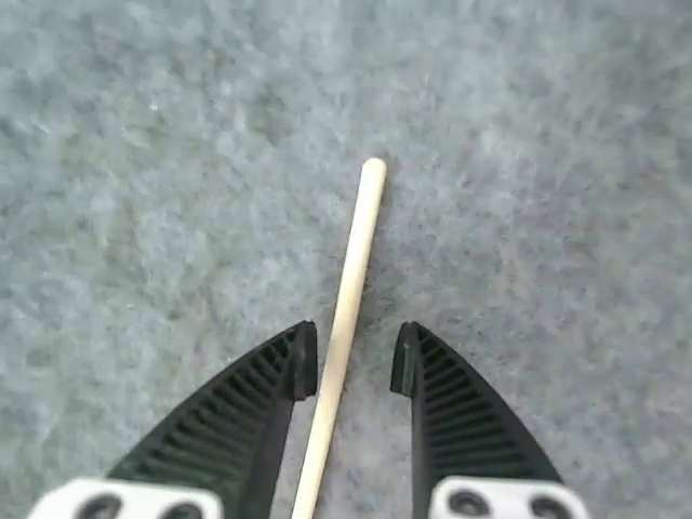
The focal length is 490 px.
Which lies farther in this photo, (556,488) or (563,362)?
(563,362)

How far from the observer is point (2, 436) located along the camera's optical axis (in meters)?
0.137

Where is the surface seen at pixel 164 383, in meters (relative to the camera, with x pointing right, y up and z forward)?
(-0.052, -0.034, 0.134)

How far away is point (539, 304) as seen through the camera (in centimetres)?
12.9

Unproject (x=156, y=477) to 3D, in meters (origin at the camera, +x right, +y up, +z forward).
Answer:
(-0.032, -0.035, 0.079)

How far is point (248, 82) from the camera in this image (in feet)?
0.382

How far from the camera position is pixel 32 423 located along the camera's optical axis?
5.37 inches

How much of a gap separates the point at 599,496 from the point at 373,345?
8.1 centimetres

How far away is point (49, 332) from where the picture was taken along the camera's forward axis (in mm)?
130

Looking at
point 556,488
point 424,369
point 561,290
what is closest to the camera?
point 556,488

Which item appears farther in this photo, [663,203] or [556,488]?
[663,203]

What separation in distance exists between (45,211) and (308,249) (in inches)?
2.61

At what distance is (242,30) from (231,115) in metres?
0.019

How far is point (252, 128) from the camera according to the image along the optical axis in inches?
4.67

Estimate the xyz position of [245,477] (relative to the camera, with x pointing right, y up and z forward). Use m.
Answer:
(-0.018, -0.035, 0.080)

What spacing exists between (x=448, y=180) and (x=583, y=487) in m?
0.097

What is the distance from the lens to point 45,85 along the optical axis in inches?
4.56

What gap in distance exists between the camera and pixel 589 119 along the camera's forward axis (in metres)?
0.119

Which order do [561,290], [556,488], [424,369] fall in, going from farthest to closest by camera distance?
[561,290]
[424,369]
[556,488]

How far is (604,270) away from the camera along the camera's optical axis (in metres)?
0.127

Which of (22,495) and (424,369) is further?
(22,495)

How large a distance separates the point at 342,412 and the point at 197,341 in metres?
0.044

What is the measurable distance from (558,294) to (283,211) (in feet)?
0.245
